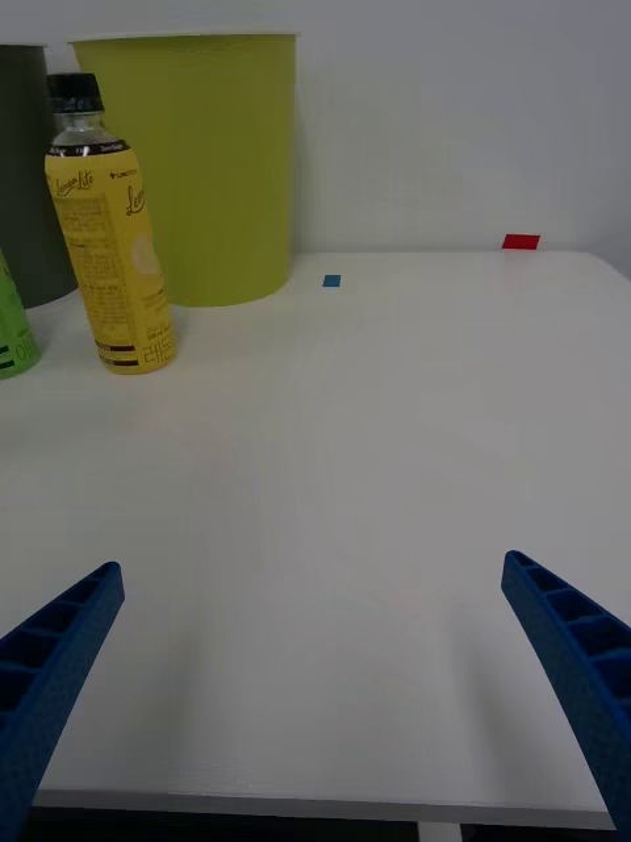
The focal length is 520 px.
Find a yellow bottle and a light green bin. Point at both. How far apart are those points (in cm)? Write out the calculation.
Yellow bottle: pixel (97, 191), depth ≈ 34.2 cm
Light green bin: pixel (213, 141), depth ≈ 44.4 cm
Difference across the image ≈ 10.6 cm
Depth difference = 44.4 − 34.2 = 10.2 cm
Distance = √(difference across the image² + depth difference²) = √(10.6² + 10.2²) = 14.7 cm
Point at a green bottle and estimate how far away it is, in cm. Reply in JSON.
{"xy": [23, 349], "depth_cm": 43.1}
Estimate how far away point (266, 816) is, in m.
0.184
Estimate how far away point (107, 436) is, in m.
0.359
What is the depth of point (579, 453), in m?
0.330
